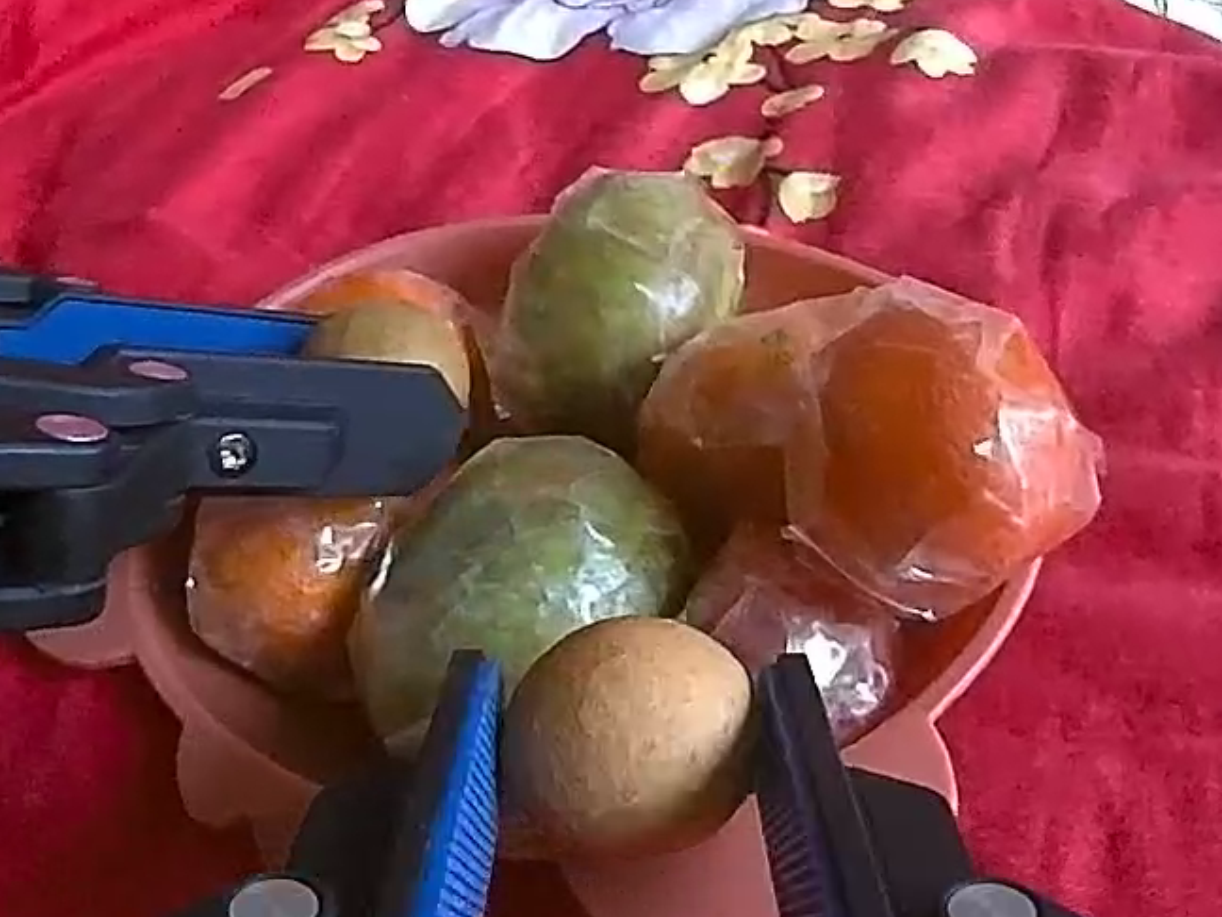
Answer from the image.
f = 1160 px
To bring the pink bowl seen at (698, 910) over to the orange seen at (940, 466), does the robot need to move it down or up in the image? Format: JSON
Answer:
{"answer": "up"}
In terms of the image's left and right, which way does the orange seen at (940, 466) go to reach the pink bowl seen at (698, 910)? Format: JSON
Answer:
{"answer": "left"}
Robot gripper fingers open to 0.08 meters: is the orange seen at (940, 466) narrow enough to fit between them? Format: JSON
Answer:
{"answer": true}
